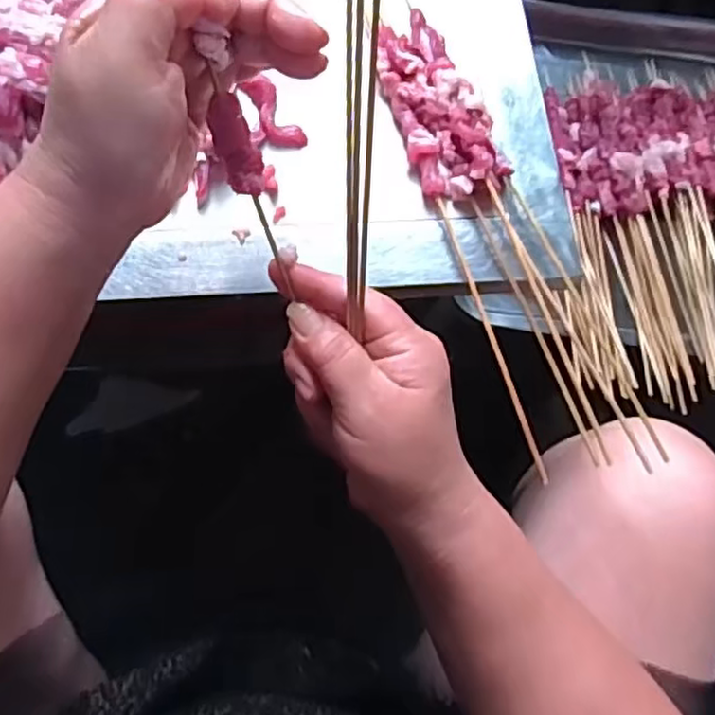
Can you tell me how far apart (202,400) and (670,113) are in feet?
1.97

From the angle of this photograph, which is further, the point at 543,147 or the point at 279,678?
the point at 279,678

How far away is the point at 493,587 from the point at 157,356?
1.961ft

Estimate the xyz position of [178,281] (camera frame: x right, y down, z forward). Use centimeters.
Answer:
(-9.7, -4.2, 36.1)

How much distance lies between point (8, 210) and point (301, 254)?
0.17m

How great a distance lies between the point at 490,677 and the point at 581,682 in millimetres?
39

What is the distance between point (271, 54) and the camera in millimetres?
268

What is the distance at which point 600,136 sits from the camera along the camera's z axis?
57.8 centimetres

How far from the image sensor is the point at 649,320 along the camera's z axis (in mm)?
560

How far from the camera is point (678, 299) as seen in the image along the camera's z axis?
567 millimetres

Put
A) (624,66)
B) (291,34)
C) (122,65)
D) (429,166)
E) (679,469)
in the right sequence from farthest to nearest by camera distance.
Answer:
1. (624,66)
2. (679,469)
3. (429,166)
4. (291,34)
5. (122,65)

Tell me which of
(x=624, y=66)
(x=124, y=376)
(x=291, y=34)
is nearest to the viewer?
(x=291, y=34)

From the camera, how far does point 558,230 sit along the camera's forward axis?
0.39 metres

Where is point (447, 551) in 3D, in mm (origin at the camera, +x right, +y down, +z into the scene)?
(38, 82, 335)

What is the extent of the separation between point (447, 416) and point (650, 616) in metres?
0.17

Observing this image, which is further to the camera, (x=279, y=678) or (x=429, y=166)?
(x=279, y=678)

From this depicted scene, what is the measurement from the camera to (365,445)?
0.32 m

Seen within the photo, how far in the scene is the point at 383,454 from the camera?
0.32 meters

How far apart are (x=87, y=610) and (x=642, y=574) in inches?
25.79

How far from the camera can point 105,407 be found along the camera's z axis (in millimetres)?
836

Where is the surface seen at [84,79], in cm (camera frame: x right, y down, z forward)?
(-9.3, -9.4, 21.2)

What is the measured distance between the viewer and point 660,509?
0.41 metres

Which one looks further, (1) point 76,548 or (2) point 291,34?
(1) point 76,548
